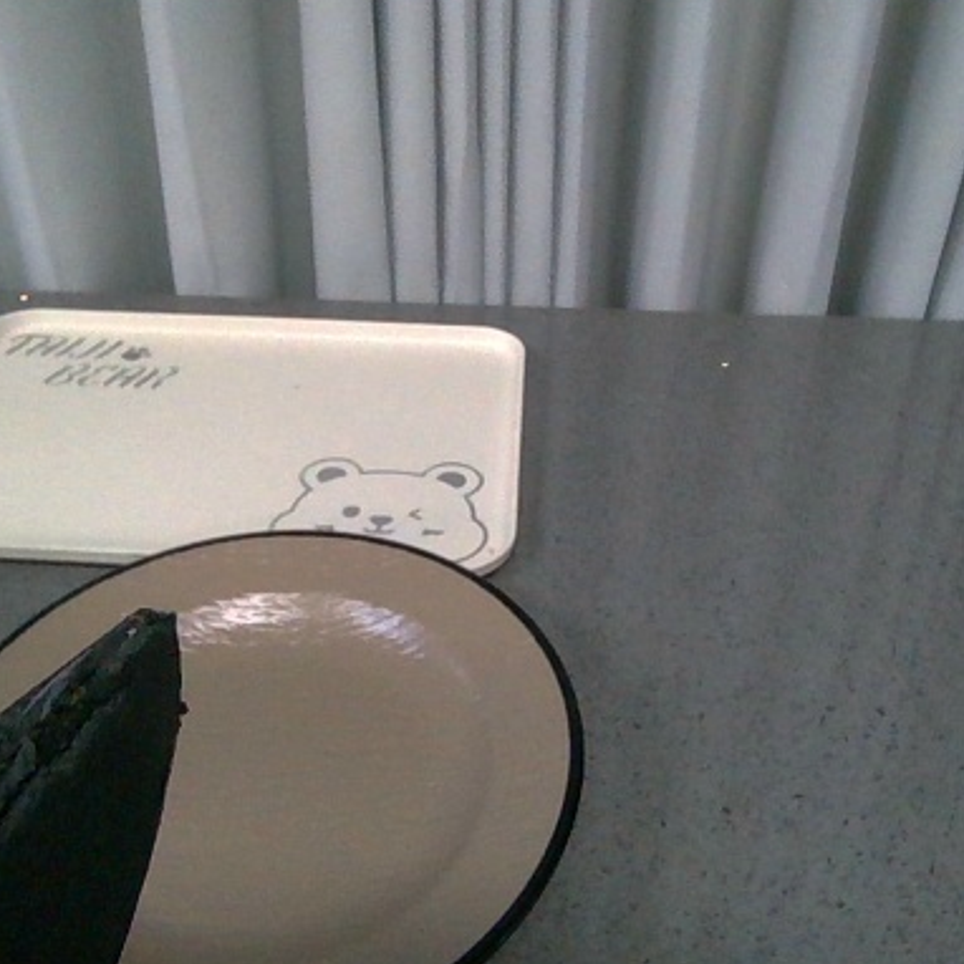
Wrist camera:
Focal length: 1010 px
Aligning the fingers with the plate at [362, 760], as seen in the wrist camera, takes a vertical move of 22.6 cm down.
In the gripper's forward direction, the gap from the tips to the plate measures 18.2 cm.
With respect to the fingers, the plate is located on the left.
